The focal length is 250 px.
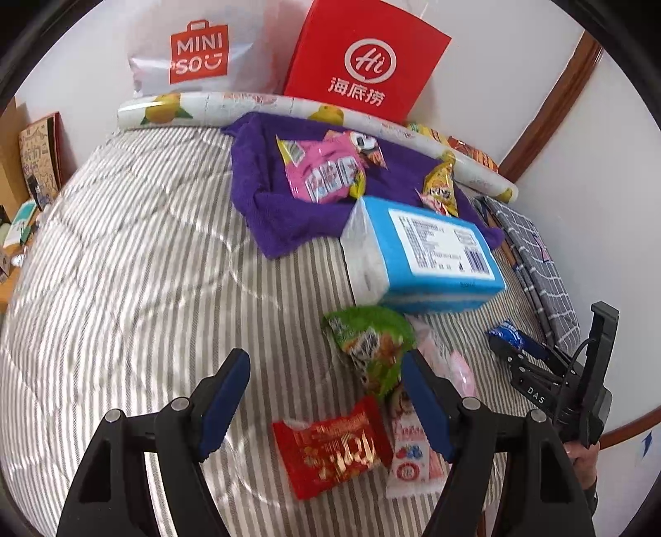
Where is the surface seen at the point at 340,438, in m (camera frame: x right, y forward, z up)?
(0.008, 0.129, -0.088)

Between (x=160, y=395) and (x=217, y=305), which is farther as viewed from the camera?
(x=217, y=305)

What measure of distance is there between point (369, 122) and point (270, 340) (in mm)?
354

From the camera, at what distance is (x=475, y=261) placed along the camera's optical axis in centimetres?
20.8

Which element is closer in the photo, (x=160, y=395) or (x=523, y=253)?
(x=160, y=395)

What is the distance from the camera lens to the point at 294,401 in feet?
0.508

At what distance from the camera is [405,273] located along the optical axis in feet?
0.553

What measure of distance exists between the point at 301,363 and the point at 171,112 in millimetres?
366

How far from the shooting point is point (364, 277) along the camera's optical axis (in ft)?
0.646

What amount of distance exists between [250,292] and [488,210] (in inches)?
18.10

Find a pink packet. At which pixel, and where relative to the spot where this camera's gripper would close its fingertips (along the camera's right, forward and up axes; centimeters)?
(326,169), offset (0.1, 9.3, 14.6)

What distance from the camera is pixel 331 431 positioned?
131 mm

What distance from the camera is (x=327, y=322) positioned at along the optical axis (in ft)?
0.638

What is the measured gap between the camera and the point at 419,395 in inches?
3.49

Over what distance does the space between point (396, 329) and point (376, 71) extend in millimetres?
399

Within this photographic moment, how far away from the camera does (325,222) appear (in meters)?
0.217

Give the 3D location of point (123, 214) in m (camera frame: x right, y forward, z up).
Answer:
(-0.197, 0.181, 0.071)

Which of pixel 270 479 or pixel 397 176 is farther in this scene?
pixel 397 176
